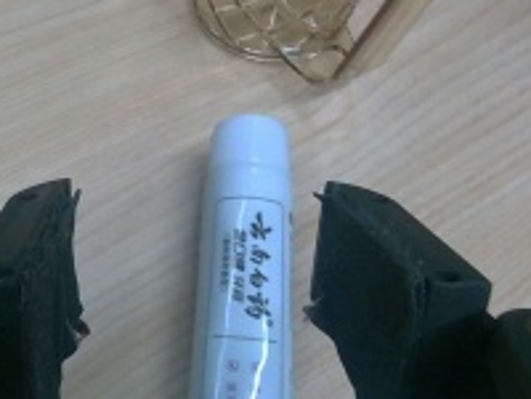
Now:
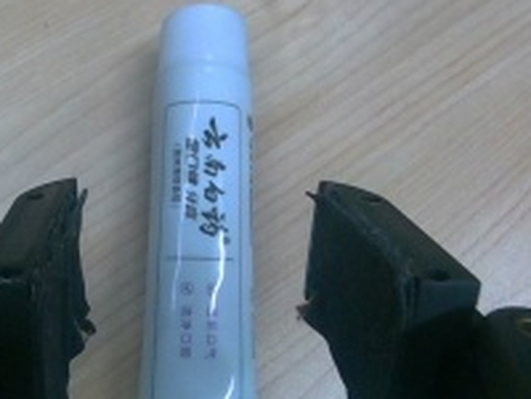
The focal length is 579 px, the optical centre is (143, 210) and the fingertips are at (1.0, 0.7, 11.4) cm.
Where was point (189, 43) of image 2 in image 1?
[238, 147]
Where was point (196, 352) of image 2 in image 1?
out of view
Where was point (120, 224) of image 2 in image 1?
[166, 307]
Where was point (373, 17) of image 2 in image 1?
[398, 134]
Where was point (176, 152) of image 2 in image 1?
[225, 241]
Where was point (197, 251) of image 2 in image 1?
[243, 331]
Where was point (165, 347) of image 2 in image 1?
out of view
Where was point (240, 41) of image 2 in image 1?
[283, 147]
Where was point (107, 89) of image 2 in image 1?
[159, 183]
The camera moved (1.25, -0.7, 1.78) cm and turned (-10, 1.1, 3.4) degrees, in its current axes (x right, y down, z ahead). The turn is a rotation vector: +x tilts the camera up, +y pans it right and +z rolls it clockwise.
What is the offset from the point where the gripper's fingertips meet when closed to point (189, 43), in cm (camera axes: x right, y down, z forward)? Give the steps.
In image 1: (238, 147)
Lens distortion: small
Corrected for the turn = (238, 147) rotated by (10, -1.1, -3.4) degrees = (223, 37)
Disparity in x = 223 - 189 = 34 px
Pixels from centre = 223 - 143 = 80 px
Depth = (focal length * move right - pixels from centre * move ahead) / disparity = (579 * 1.25 - 80 * 1.78) / 34 = (723.75 - 142.4) / 34 = 581.35 / 34 = 17.1 cm
Right of the camera = (x - centre x) * depth / focal length = (189 - 143) * 17.1 / 579 = 1.4 cm
Down from the camera = (y - centre y) * depth / focal length = (43 - 210) * 17.1 / 579 = -4.9 cm
From the fingertips = (right, down, depth) - fingertips = (1.4, -4.9, 17.1) - (1.0, 0.7, 11.4) = (0.4, -5.6, 5.7) cm
Between the fingers? no
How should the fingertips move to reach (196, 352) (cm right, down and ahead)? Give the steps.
In image 1: out of view, so can't triangulate
Depth by eye ≈ 15.1 cm
Right of the camera = (x - centre x) * depth / focal length = (196 - 143) * 15.1 / 579 = 1.4 cm
Down from the camera = (y - centre y) * depth / focal length = (352 - 210) * 15.1 / 579 = 3.7 cm
From the fingertips = (right, down, depth) - fingertips = (1.4, 3.7, 15.1) - (1.0, 0.7, 11.4) = (0.4, 3.0, 3.7) cm
Between the fingers? no
